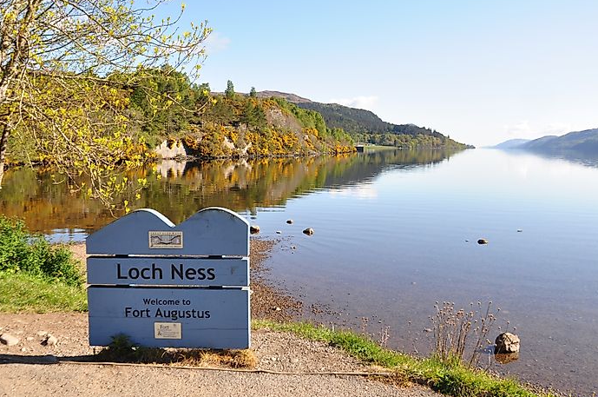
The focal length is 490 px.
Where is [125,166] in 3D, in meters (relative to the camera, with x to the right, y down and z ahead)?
(-3.71, -0.69, 10.45)

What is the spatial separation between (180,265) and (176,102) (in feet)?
14.8

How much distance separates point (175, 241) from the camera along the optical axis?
264 inches

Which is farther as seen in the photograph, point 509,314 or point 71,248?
point 71,248

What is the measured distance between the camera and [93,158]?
10720 mm

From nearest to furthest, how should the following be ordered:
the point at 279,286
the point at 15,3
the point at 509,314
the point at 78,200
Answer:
the point at 15,3 < the point at 509,314 < the point at 279,286 < the point at 78,200

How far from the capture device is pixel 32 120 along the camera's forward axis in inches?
444

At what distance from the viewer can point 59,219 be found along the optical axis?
31.9m

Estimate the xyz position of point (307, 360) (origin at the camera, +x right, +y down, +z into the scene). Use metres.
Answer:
(0.14, 2.60, 7.89)

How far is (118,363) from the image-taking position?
6651 mm

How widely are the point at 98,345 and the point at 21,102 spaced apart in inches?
205

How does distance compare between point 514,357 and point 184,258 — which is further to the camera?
point 514,357

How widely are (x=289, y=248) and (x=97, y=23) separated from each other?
59.4ft

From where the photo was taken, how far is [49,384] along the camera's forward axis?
601cm

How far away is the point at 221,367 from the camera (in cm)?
680

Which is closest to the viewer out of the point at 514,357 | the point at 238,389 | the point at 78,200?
the point at 238,389

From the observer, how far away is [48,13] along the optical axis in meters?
9.92

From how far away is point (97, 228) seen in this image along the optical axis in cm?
2908

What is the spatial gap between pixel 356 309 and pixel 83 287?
859 cm

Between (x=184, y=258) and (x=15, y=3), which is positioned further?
(x=15, y=3)

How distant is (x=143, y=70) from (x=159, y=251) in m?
4.94

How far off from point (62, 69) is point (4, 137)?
3859mm

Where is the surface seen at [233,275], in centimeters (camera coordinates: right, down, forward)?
(-90, 107, 676)
